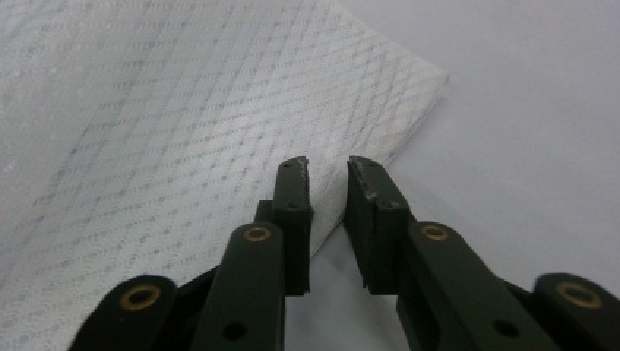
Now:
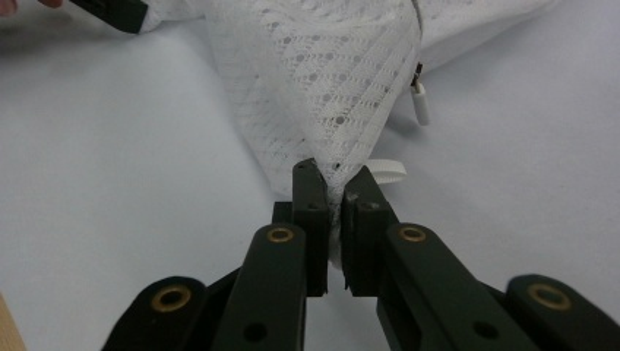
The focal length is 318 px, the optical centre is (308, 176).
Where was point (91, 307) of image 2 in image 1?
out of view
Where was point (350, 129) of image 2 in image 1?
moved
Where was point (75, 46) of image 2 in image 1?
out of view
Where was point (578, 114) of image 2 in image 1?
hidden
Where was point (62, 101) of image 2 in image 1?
out of view
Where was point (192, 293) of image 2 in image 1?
on the gripper
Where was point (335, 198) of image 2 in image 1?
moved
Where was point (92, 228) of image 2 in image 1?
out of view
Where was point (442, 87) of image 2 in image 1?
hidden
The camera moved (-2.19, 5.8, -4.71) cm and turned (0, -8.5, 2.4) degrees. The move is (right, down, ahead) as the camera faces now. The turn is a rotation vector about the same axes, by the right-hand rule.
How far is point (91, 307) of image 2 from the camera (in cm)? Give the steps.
In image 1: out of view, so can't triangulate
Depth by eye ≈ 14.8 cm
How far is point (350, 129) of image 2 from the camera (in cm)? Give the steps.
In image 1: it moved, so can't triangulate
Depth by eye ≈ 10.0 cm
